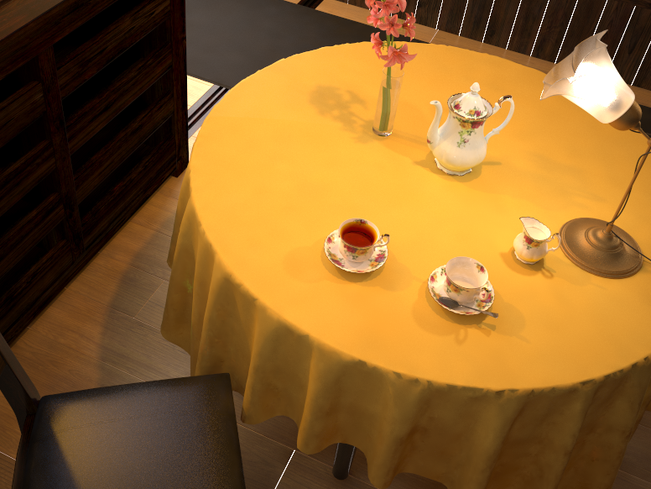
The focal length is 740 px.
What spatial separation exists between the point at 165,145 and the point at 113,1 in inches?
28.7

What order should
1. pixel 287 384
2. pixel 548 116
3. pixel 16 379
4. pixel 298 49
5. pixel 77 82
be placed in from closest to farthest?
pixel 16 379, pixel 287 384, pixel 77 82, pixel 548 116, pixel 298 49

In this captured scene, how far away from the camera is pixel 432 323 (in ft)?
5.13

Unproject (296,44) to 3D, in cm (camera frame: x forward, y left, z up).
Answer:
(361, 14, 98)

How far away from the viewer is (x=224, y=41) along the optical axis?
3.56 m

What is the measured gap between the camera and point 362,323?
5.06 ft

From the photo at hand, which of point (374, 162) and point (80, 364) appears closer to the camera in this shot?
point (374, 162)

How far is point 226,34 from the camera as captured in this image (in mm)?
3608

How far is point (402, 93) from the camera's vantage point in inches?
84.8

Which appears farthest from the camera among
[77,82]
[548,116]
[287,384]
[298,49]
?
[298,49]

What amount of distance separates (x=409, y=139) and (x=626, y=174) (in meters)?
0.58

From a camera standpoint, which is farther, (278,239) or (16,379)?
(278,239)

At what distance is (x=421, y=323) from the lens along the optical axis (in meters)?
1.56

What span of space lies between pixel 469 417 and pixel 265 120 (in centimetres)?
94

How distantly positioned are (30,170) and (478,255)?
1.19m

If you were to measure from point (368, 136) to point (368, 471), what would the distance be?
0.85 metres

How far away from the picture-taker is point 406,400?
1.48 m

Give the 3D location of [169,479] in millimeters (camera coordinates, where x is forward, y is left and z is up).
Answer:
(1485, 306, -458)

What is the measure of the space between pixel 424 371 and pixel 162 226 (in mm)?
1438

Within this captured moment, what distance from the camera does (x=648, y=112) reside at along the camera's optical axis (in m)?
3.50

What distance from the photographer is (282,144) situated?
1927 mm

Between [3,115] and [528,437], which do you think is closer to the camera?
[528,437]

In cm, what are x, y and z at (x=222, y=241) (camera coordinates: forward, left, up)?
(166, 23, 1)
